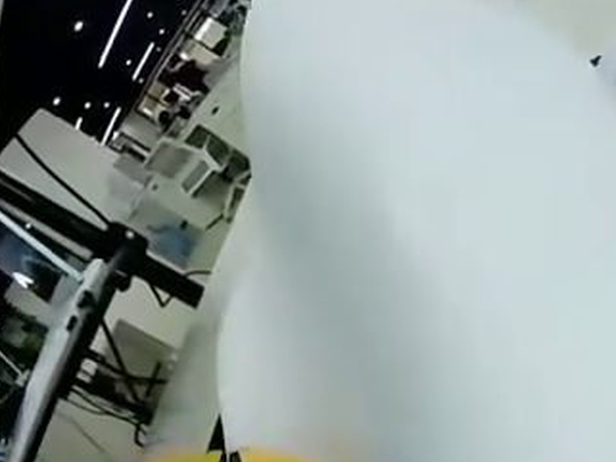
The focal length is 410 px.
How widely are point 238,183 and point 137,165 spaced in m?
1.061

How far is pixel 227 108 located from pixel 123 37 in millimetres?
3308

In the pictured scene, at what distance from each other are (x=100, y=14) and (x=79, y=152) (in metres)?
1.823

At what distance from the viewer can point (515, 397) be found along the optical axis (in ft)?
0.417

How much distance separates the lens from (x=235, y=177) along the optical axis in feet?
10.342

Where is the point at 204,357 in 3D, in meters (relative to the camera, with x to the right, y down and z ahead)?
(-0.097, 0.121, 0.365)

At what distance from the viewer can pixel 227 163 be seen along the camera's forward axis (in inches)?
119.51

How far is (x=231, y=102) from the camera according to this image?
2535 mm

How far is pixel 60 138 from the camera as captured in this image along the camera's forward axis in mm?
3922

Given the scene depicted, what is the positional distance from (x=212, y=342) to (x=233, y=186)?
2901 mm

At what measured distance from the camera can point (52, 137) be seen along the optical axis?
3894 millimetres

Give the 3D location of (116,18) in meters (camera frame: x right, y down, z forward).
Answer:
(-2.292, -2.871, 4.332)

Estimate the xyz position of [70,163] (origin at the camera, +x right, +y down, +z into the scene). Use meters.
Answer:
(-2.521, -0.802, 3.817)

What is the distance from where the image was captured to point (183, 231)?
12.323 ft

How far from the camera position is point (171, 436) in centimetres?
31.8

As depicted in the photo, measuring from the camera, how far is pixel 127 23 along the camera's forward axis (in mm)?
4607

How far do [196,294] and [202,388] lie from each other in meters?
0.227
